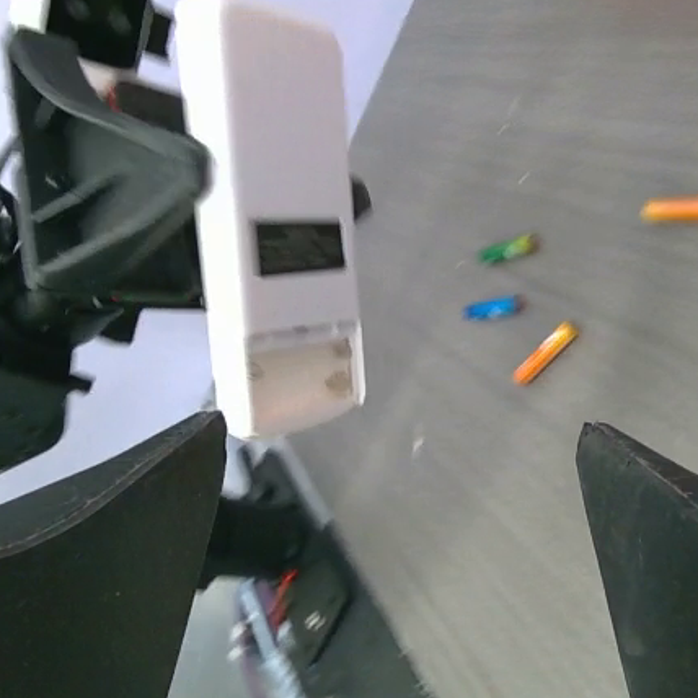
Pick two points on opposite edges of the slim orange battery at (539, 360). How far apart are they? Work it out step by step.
Physical size ≈ 4.4 cm
Edges: (518, 382), (573, 326)
Apparent size = sqrt((573 - 518)^2 + (382 - 326)^2) = 78 px
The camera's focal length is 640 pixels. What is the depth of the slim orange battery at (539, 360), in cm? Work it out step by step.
Depth = focal length * physical size / apparent size = 640 * 4.4 / 78 = 36.1 cm
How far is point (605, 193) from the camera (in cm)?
35.8
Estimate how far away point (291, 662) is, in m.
0.467
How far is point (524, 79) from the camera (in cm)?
44.9
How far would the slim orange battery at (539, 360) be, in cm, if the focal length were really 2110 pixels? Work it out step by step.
Depth = focal length * physical size / apparent size = 2110 * 4.4 / 78 = 119.0 cm
